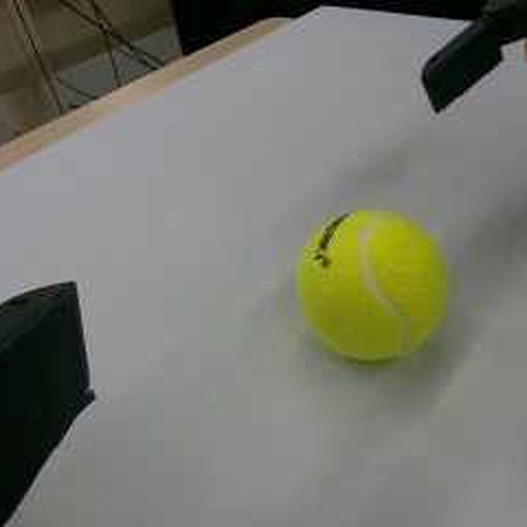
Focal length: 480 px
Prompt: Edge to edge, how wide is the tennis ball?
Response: Looks like 6.3 cm.

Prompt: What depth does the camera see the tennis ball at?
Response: 18.8 cm, roughly.

